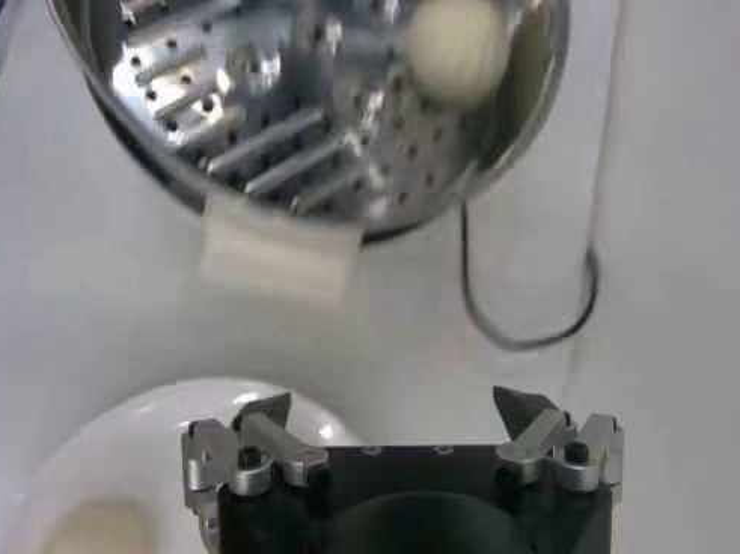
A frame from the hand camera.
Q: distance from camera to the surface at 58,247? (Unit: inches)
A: 16.5
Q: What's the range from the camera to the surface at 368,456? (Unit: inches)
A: 6.2
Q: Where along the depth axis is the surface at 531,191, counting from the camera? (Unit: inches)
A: 21.3
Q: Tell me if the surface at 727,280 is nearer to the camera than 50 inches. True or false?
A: True
